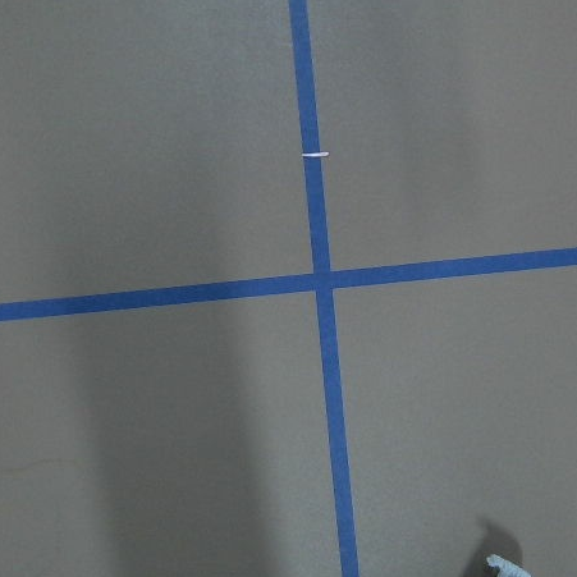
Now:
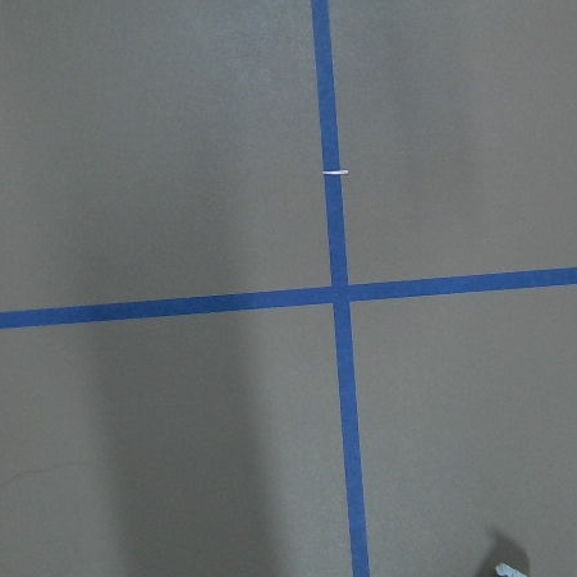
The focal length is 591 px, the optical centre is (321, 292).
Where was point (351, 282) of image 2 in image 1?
[333, 268]
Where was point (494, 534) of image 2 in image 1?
[485, 524]
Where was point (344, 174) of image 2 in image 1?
[324, 156]
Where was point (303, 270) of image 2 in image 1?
[284, 257]
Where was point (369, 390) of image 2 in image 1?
[354, 380]
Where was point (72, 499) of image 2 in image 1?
[51, 497]
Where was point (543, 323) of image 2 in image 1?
[533, 306]
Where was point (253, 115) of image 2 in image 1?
[229, 96]
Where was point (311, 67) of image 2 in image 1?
[288, 44]
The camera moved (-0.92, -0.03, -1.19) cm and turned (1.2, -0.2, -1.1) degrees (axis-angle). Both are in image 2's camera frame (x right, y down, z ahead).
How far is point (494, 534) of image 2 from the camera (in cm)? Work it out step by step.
In image 1: (485, 524)
Lens distortion: small
With the camera's turn undone = (485, 524) rotated by (-1.2, 0.2, 1.1) degrees = (484, 542)
Disparity in x = 484 − 494 = -10 px
Pixels from centre = 484 − 321 = 163 px
Depth = (focal length × move right − pixels from centre × move ahead) ÷ disparity = (591 × (-0.92) − 163 × (-1.19)) ÷ (-10) = (-543.72 − (-193.97)) ÷ (-10) = -349.75 ÷ (-10) = 35.0 cm
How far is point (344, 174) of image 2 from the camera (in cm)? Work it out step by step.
In image 1: (324, 156)
Lens distortion: small
With the camera's turn undone = (324, 156) rotated by (-1.2, 0.2, 1.1) degrees = (329, 169)
Disparity in x = 329 − 344 = -15 px
Pixels from centre = 329 − 321 = 8 px
Depth = (focal length × move right − pixels from centre × move ahead) ÷ disparity = (591 × (-0.92) − 8 × (-1.19)) ÷ (-15) = (-543.72 − (-9.52)) ÷ (-15) = -534.2 ÷ (-15) = 35.6 cm
